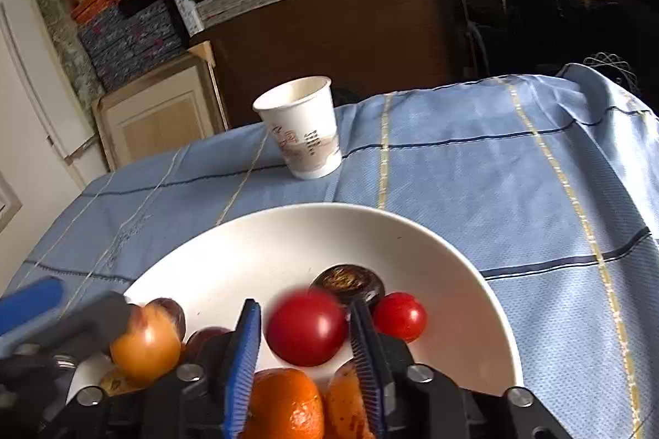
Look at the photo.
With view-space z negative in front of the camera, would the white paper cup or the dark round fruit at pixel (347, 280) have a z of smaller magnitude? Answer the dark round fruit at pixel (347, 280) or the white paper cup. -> The dark round fruit
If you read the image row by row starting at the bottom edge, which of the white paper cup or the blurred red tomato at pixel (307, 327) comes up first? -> The blurred red tomato
